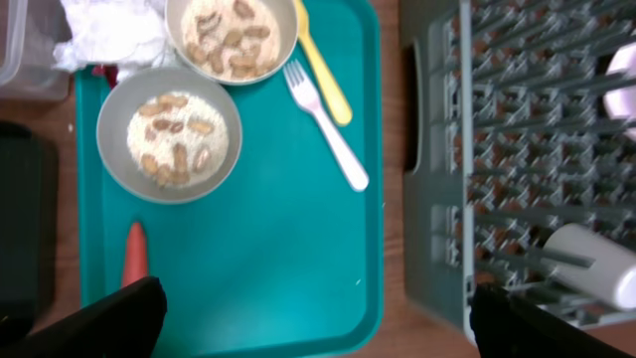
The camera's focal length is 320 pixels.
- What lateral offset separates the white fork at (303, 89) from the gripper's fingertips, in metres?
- Left 0.017 m.
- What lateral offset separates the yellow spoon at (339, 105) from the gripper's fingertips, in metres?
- Right 0.023 m.
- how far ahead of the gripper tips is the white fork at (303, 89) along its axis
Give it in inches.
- 11.3 in.
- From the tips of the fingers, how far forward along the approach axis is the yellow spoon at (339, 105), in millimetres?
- 289 mm.
